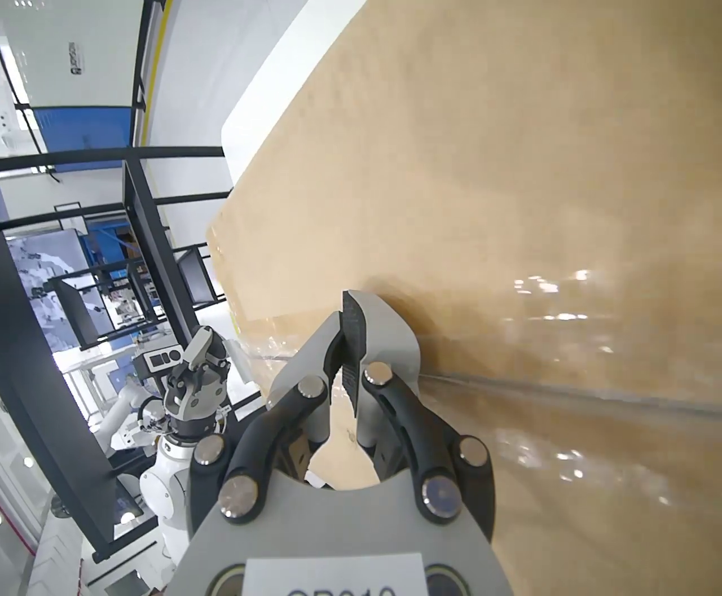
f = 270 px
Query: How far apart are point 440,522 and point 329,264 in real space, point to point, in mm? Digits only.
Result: 112
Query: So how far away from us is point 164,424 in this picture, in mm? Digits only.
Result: 343
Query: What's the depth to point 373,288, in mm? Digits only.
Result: 125
